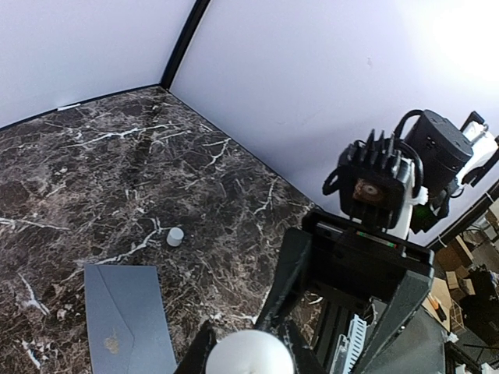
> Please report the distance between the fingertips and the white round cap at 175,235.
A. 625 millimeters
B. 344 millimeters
B
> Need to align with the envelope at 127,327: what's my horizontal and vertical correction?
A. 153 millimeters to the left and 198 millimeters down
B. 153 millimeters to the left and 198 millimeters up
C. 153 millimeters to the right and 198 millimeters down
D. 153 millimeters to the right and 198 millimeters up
A
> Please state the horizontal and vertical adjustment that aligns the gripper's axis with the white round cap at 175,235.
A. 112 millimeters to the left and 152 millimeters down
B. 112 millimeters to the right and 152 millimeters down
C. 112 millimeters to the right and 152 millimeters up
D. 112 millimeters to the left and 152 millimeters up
A
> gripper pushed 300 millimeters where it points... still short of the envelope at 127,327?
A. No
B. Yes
A
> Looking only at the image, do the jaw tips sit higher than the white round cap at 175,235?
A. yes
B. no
B
